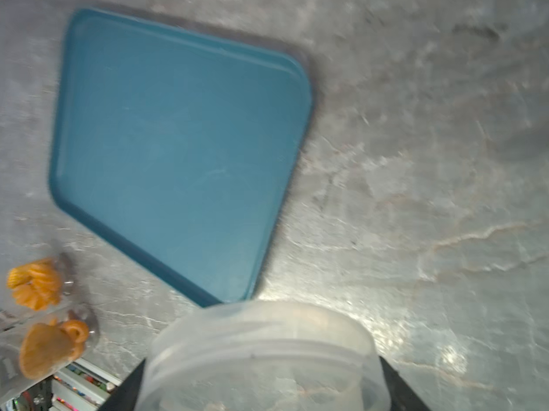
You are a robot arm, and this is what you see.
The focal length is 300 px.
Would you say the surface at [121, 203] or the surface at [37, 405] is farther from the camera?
the surface at [37, 405]

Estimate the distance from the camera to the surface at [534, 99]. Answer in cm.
18.3 centimetres

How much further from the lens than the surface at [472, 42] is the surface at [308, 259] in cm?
5.2 centimetres

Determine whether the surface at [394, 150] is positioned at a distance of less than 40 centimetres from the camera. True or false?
true

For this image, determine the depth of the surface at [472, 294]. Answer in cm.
20.3 centimetres

